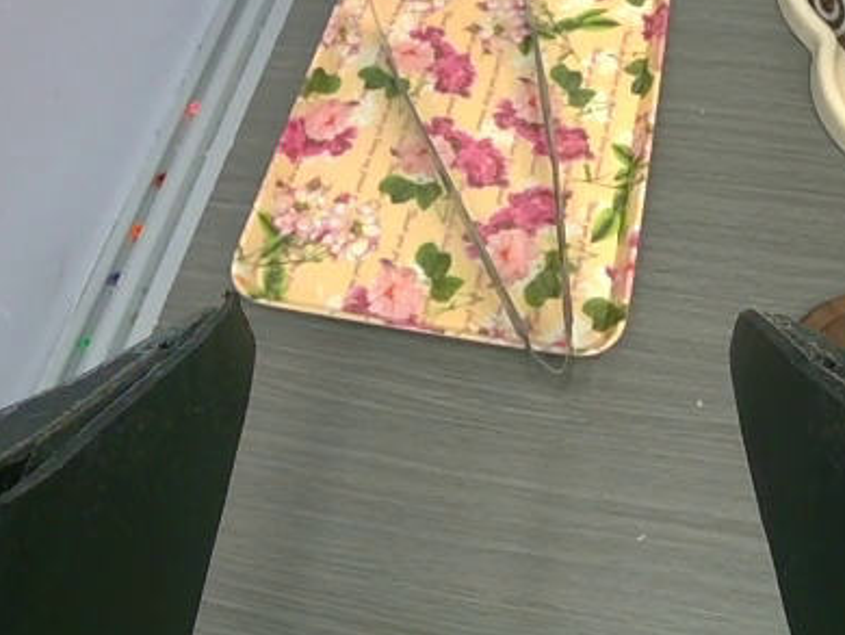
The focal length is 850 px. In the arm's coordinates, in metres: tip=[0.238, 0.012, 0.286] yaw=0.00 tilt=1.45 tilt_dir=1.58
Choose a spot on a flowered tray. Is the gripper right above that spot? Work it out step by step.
Flowered tray: pixel (352, 235)
Where the gripper would land: (524, 602)
Gap right in the image ≈ -0.095 m
Gap up in the image ≈ 0.190 m
Image right, in the arm's axes = (cos(yaw), sin(yaw)) = (cos(0.00), sin(0.00)) = (1.000, 0.000)
Image up, in the arm's axes = (-sin(yaw), cos(yaw)) = (0.000, 1.000)
Move = gap right * image right + gap up * image up = -0.095 * (1.000, 0.000) + 0.190 * (0.000, 1.000) = (-0.095, 0.190) m
Goal = tip + move = (0.238, 0.012) + (-0.095, 0.190) = (0.143, 0.202) m
Length of the move = sqrt((-0.095)^2 + 0.190^2) = 0.212 m
Lined up (within 0.02 m)? 0.212 >= 0.02, so no
